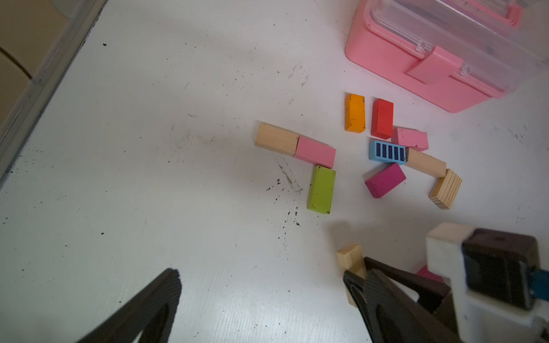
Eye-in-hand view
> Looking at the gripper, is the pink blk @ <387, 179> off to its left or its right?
Right.
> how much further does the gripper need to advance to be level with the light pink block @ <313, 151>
~20 centimetres.
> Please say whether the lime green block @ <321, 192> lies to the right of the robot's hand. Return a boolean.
True
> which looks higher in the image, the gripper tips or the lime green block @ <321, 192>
The lime green block @ <321, 192>.
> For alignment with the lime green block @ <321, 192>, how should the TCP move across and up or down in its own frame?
7 centimetres right, then 6 centimetres down.
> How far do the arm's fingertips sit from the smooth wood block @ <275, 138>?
~20 centimetres.
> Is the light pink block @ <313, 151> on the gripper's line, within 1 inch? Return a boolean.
False
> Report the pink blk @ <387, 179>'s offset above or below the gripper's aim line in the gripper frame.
6 centimetres down.
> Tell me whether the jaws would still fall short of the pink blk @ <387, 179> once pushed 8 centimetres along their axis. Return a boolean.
True
